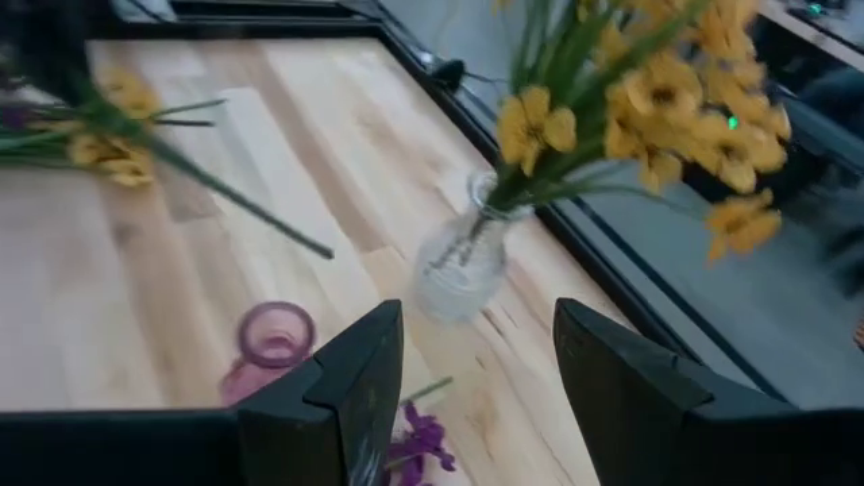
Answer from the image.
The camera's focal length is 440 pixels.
With x counting up from the image's left edge, would assigning the purple flower at (x=421, y=440)'s x to the pink vase at (x=277, y=328) by mistake give an x that is too large or too small?

Too large

Between the pink vase at (x=277, y=328) and the image centre, which has the larger pixel x-coordinate, the centre or the object?

The centre

If you swept your eyes up from the bottom edge of the picture, which of the purple flower at (x=421, y=440) or the pink vase at (x=277, y=328) would you come to first?

The purple flower

For a loop over y counting up from 0 in top-left-origin pixel coordinates, which is reached first, the pink vase at (x=277, y=328) or the purple flower at (x=421, y=440)?

The pink vase

